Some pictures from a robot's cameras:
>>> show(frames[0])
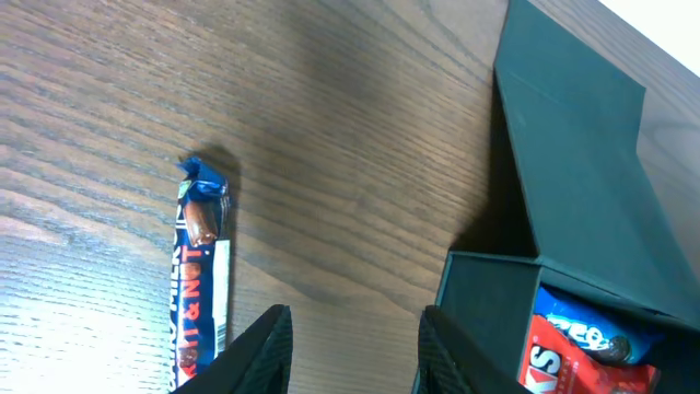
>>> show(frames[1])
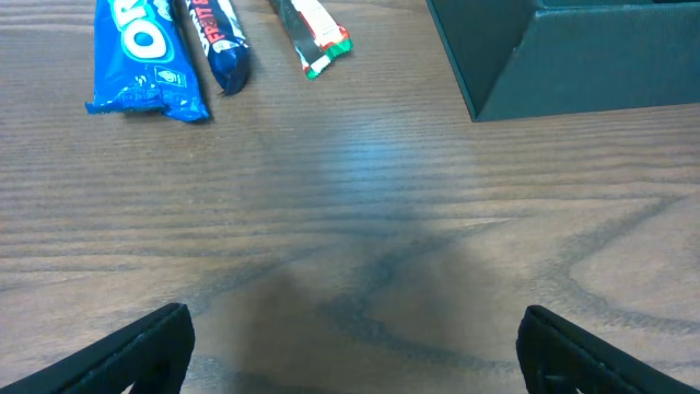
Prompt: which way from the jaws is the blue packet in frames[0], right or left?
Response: left

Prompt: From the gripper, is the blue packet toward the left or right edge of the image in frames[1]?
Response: left

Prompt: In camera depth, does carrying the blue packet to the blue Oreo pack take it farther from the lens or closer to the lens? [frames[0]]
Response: farther

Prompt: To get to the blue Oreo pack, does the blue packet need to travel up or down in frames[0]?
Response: down

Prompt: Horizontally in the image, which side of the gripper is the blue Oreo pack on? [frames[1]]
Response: left

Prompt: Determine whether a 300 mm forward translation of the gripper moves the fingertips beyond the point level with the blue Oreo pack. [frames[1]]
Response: yes

